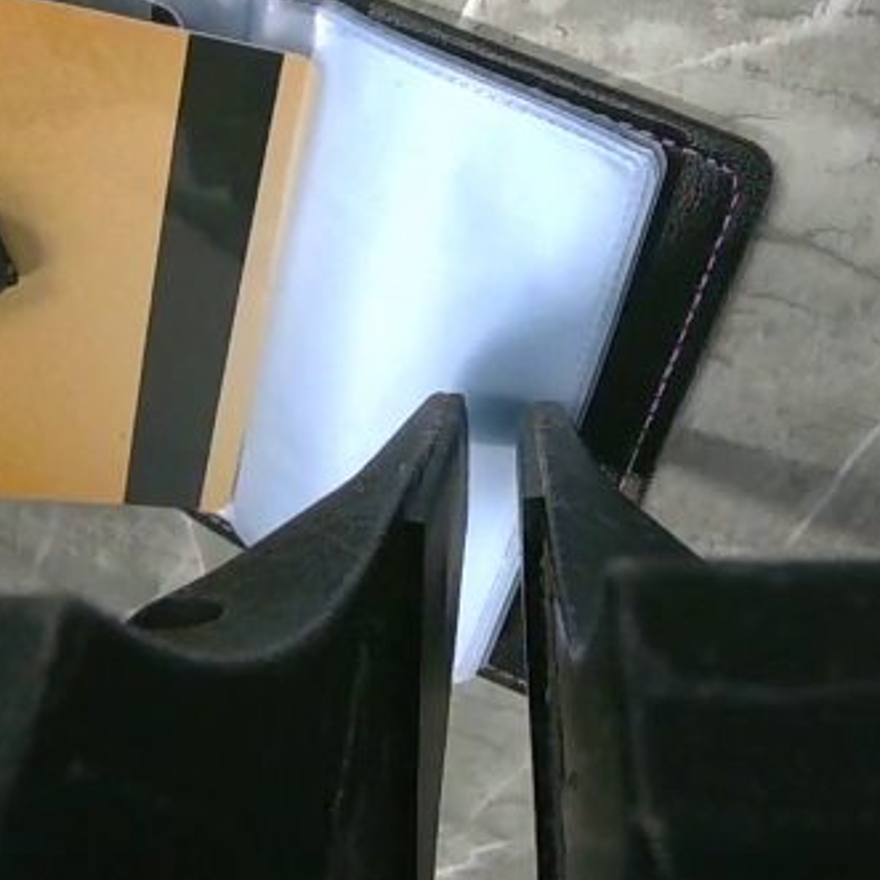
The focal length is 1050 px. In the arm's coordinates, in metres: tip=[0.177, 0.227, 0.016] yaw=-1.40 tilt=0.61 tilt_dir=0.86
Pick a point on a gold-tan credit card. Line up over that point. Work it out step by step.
Gold-tan credit card: pixel (126, 147)
Where the gripper would land: (516, 405)
Error right in the image: about -0.055 m
Error up in the image: about 0.036 m
Image right, in the arm's axes = (cos(yaw), sin(yaw)) = (cos(-1.40), sin(-1.40)) = (0.170, -0.985)
Image up, in the arm's axes = (-sin(yaw), cos(yaw)) = (0.985, 0.170)
Move = error right * image right + error up * image up = -0.055 * (0.170, -0.985) + 0.036 * (0.985, 0.170) = (0.026, 0.060) m
Target = tip + move = (0.177, 0.227) + (0.026, 0.060) = (0.203, 0.287) m
Distance to move = sqrt(0.026^2 + 0.060^2) = 0.065 m
Already lined up (within 0.02 m)? 0.065 >= 0.02, so no
